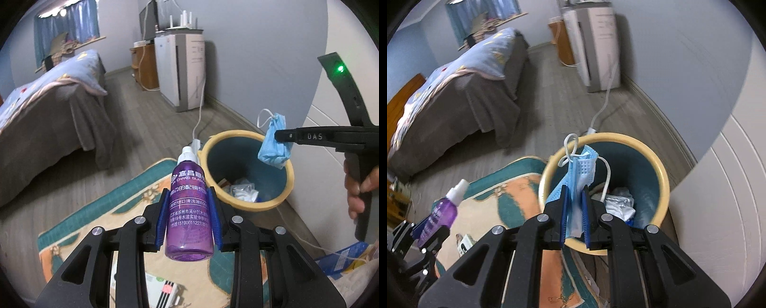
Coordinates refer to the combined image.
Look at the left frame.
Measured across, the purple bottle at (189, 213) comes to 0.028 meters.
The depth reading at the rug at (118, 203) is 0.299 meters.
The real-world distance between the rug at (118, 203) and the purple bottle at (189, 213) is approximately 0.275 meters.
